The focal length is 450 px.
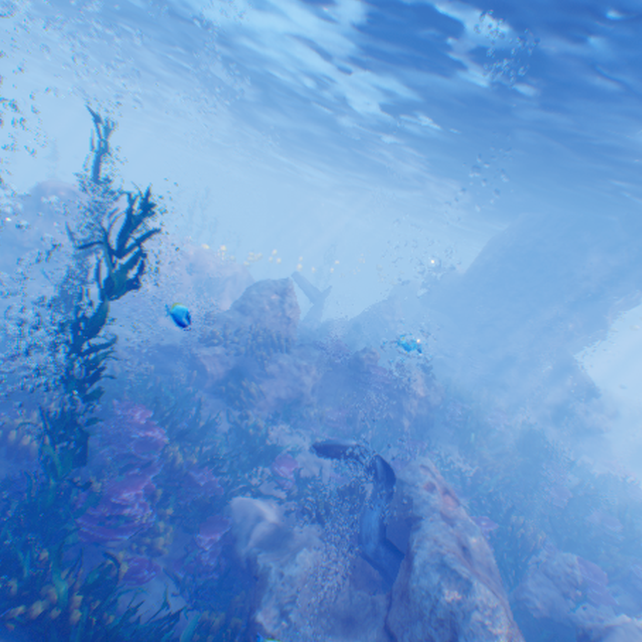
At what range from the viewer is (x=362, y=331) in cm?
2997

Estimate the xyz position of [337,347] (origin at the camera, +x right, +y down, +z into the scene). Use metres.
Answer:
(0.64, 0.91, 15.63)

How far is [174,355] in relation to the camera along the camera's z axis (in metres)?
15.6

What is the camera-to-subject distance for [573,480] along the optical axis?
63.5 feet

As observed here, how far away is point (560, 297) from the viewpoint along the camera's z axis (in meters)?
24.3

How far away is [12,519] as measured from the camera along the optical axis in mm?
7828

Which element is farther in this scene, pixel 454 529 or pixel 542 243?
pixel 542 243

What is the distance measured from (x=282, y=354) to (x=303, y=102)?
1371 cm

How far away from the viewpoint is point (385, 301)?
2966cm

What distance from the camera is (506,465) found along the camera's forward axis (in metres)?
15.7

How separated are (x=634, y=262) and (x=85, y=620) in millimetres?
25259

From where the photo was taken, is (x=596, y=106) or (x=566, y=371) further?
(x=566, y=371)

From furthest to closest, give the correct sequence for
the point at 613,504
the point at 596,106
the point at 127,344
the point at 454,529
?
the point at 613,504 → the point at 127,344 → the point at 596,106 → the point at 454,529

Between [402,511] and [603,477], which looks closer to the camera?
[402,511]

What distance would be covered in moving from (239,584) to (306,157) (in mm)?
31782

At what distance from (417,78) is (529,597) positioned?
15.5 meters

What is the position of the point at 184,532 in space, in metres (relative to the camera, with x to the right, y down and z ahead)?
(-2.90, 4.62, 10.20)

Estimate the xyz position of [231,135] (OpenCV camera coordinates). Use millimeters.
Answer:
(-6983, -14949, 37712)

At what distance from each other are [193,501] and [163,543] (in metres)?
1.09

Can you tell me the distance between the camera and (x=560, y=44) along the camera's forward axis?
34.3 ft

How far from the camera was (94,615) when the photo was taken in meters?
6.86

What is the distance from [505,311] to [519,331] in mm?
1663

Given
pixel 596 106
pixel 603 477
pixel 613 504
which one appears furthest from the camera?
pixel 603 477
